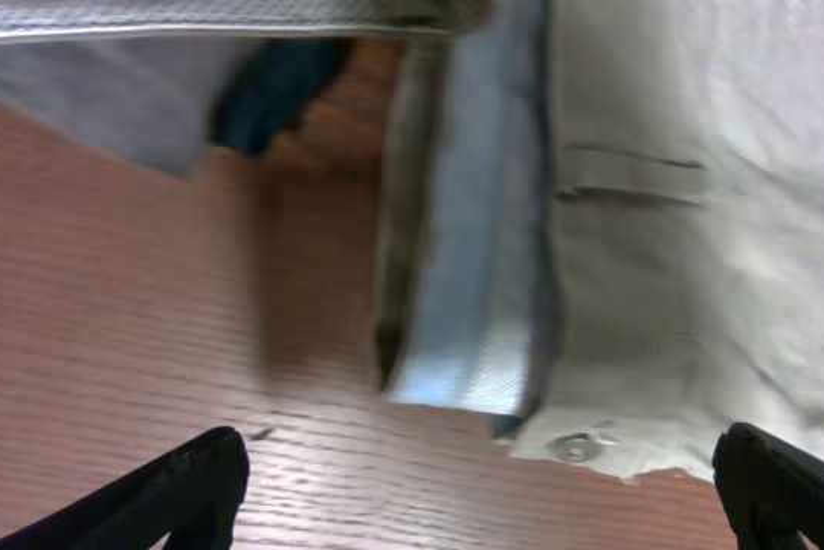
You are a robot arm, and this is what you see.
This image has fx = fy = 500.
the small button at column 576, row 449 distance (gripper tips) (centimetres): 6.3
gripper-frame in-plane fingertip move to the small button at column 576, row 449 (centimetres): right 2.9; down 4.0
